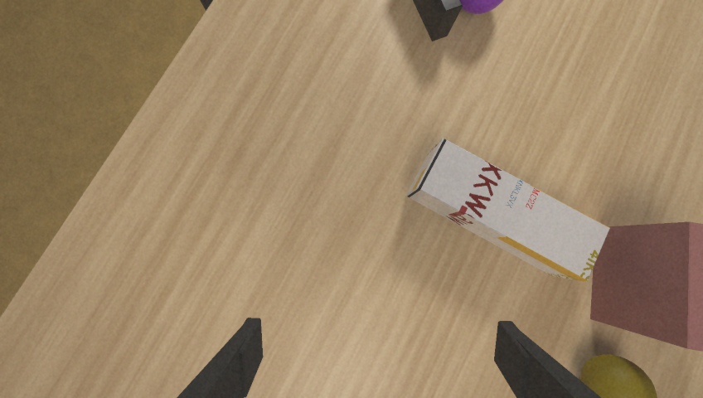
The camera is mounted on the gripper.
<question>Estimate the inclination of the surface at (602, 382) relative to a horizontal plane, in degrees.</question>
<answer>64 degrees.</answer>
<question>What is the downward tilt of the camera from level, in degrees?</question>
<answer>82 degrees.</answer>
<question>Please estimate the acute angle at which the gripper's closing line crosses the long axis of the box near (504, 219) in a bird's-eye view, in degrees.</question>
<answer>28 degrees.</answer>
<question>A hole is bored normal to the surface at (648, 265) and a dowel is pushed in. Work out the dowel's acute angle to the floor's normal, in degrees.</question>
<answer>90 degrees.</answer>
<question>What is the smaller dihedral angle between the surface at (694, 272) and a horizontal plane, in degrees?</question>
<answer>1 degree.</answer>
